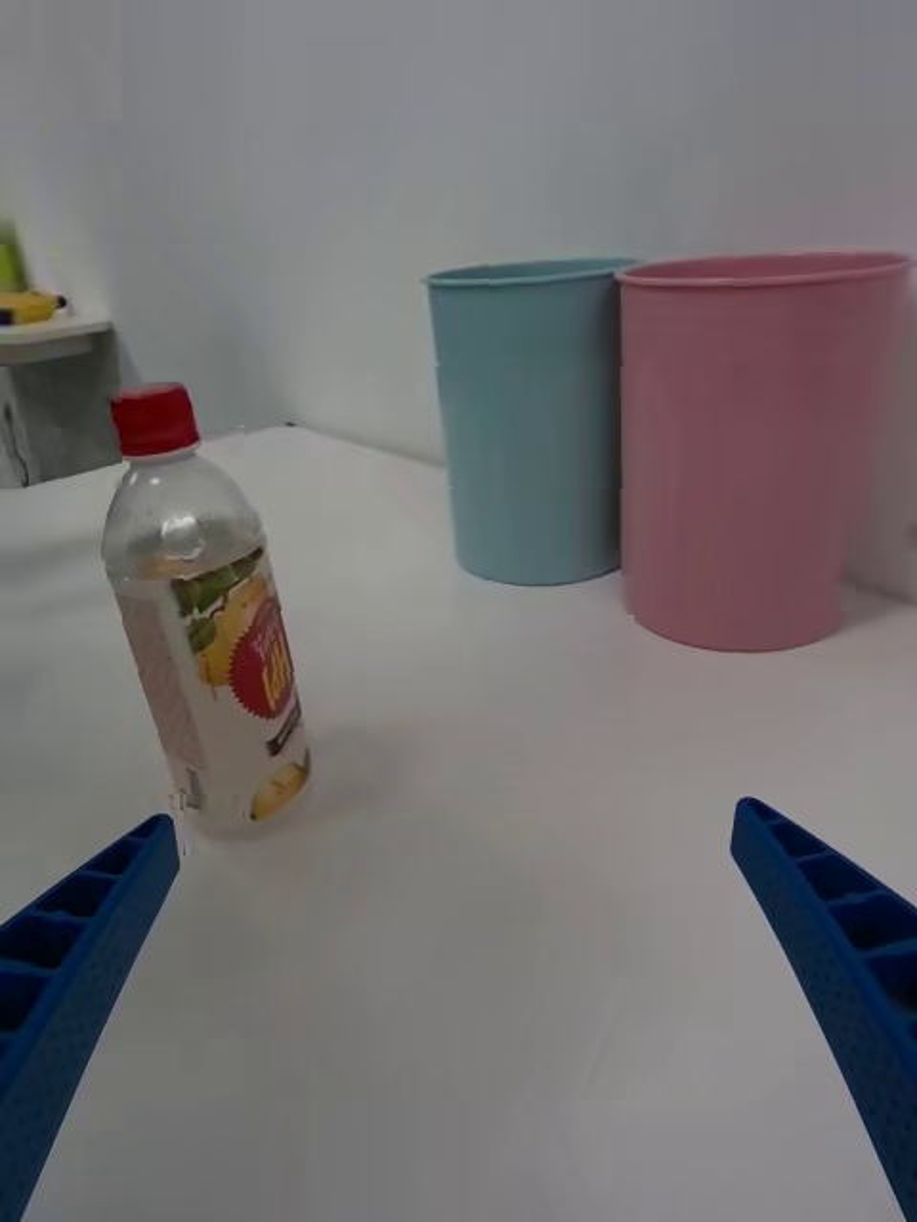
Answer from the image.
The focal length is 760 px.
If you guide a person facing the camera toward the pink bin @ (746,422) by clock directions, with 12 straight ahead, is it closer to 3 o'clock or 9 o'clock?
9 o'clock
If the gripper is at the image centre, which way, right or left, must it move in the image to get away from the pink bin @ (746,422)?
left
